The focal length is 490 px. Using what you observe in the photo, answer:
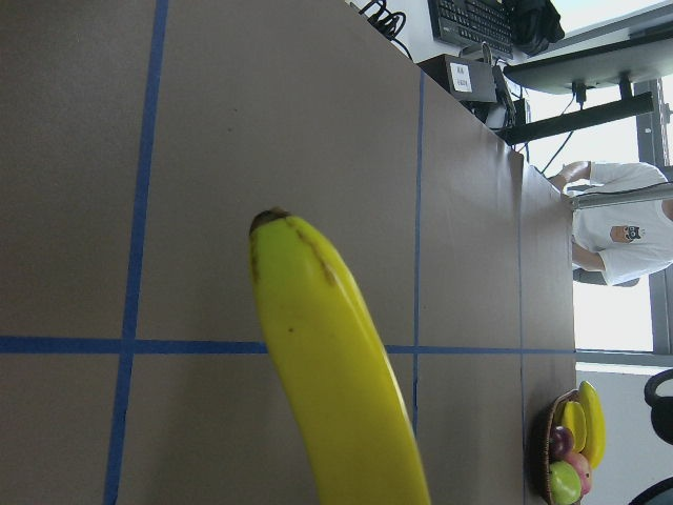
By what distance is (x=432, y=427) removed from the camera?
0.656 meters

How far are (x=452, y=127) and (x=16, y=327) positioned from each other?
657 millimetres

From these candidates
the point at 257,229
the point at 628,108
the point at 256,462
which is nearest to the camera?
the point at 257,229

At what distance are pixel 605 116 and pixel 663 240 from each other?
1354mm

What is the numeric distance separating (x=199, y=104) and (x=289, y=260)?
275mm

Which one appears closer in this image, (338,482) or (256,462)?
(338,482)

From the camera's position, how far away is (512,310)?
92.0 cm

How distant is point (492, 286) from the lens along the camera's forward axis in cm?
85.2

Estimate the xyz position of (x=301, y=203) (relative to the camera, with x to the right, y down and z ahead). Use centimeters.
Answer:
(-3.5, -5.1, 48.7)

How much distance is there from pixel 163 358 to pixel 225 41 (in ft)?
0.891

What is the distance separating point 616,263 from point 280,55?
211.5 centimetres

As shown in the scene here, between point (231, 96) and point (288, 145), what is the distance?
75 millimetres

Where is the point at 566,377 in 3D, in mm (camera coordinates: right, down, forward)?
(546, 291, 1159)

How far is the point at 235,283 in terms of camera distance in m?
0.416

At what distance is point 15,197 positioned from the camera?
0.957ft

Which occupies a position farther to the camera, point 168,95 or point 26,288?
point 168,95

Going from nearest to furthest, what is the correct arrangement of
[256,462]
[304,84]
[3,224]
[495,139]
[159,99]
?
[3,224]
[159,99]
[256,462]
[304,84]
[495,139]

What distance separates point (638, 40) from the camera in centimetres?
78.3

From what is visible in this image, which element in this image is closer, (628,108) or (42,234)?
(42,234)

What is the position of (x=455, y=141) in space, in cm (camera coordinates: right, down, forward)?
(18.9, -17.9, 77.4)

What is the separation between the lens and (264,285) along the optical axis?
17.6 centimetres

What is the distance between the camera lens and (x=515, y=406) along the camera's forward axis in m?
0.896

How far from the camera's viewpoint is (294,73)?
0.492m
